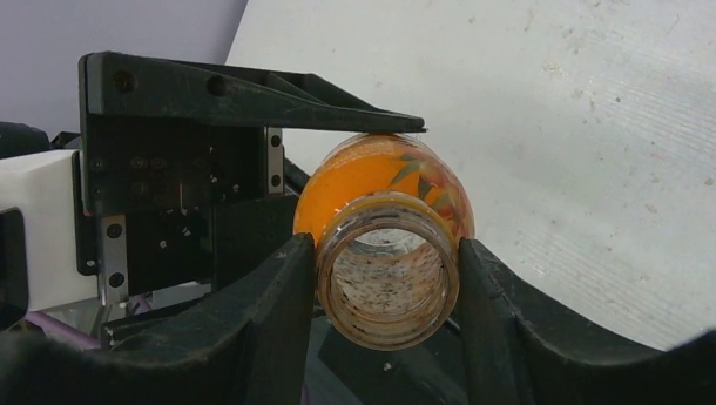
From this vantage point, how far off is point <691, 73> (cm)? No need to be exact. Answer in JSON.
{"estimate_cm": 37}
How far away does point <34, 304> sit from the point where this was shot (cm)? No need to be exact. Answer in JSON.
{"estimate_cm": 20}
How far off is point <11, 248> from whoever took this picture (cm)? No need to be exact. Answer in JSON.
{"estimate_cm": 18}
Can you tell how far point <317, 29> is from the camera (cm)? No need to be exact. Answer in JSON.
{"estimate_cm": 63}
Checking: how far is point <615, 38> from my camera right now (cm)? No need to be exact. Answer in JSON.
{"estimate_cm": 40}
